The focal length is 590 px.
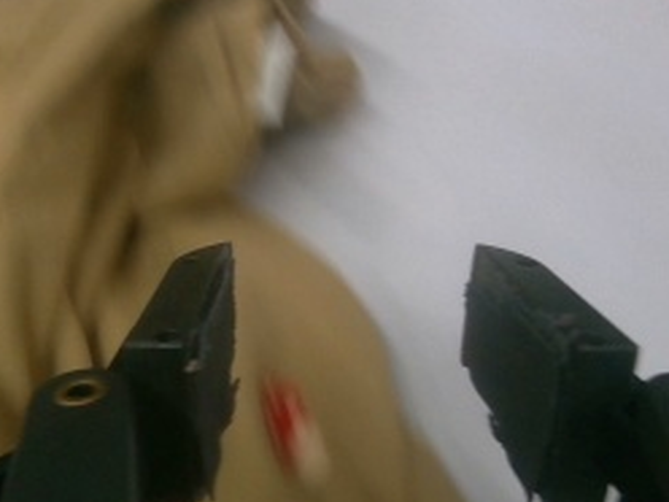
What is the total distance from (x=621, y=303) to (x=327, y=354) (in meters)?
0.109

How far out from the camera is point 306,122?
27.1cm

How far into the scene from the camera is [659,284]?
21.7 cm

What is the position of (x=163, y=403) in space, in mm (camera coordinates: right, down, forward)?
(-21, 18, 69)

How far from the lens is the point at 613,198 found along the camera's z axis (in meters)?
0.241

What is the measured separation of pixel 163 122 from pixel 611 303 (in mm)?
175

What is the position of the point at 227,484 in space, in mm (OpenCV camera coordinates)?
(-28, 61, 150)

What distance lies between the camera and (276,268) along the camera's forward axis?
7.76 inches

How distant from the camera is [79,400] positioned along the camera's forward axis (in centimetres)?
6.5

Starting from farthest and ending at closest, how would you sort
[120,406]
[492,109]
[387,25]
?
[387,25] > [492,109] > [120,406]

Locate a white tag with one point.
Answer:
(276,71)

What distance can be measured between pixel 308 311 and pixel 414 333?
0.041 metres

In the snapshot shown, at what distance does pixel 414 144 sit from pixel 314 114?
48 millimetres

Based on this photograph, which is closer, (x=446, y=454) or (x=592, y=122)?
(x=446, y=454)

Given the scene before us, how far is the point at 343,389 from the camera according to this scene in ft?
0.564

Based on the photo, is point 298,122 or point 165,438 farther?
point 298,122

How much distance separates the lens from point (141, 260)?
204 millimetres

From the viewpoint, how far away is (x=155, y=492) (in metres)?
0.072
